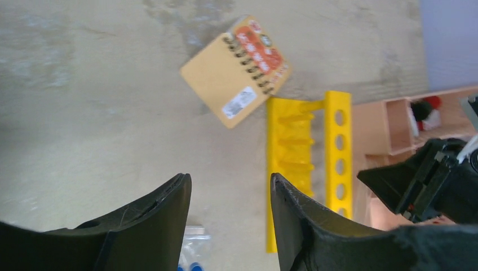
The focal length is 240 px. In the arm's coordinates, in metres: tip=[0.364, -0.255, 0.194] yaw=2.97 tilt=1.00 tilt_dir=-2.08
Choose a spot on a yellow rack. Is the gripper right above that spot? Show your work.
Yellow rack: pixel (289, 112)
Spot straight below the gripper: (170, 168)
Error right in the image ~ 0.172 m
Error up in the image ~ 0.084 m
Image right, in the arm's axes = (cos(yaw), sin(yaw)) = (cos(2.97), sin(2.97)) = (-0.985, 0.171)
Image up, in the arm's axes = (-sin(yaw), cos(yaw)) = (-0.171, -0.985)
Move = error right * image right + error up * image up = 0.172 * (-0.985, 0.171) + 0.084 * (-0.171, -0.985) = (-0.184, -0.053) m
Target = tip + move = (0.364, -0.255) + (-0.184, -0.053) = (0.180, -0.308) m
Distance to move = sqrt((-0.184)**2 + (-0.053)**2) = 0.191 m
Lined up (within 0.02 m)? 0.191 >= 0.02, so no
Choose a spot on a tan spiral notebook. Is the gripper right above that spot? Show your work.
Tan spiral notebook: pixel (236, 73)
Spot straight below the gripper: (170, 168)
Error right in the image ~ 0.076 m
Error up in the image ~ 0.126 m
Image right, in the arm's axes = (cos(yaw), sin(yaw)) = (cos(2.97), sin(2.97)) = (-0.985, 0.171)
Image up, in the arm's axes = (-sin(yaw), cos(yaw)) = (-0.171, -0.985)
Move = error right * image right + error up * image up = 0.076 * (-0.985, 0.171) + 0.126 * (-0.171, -0.985) = (-0.096, -0.111) m
Target = tip + move = (0.364, -0.255) + (-0.096, -0.111) = (0.268, -0.366) m
Distance to move = sqrt((-0.096)**2 + (-0.111)**2) = 0.147 m
Lined up (within 0.02 m)? 0.147 >= 0.02, so no
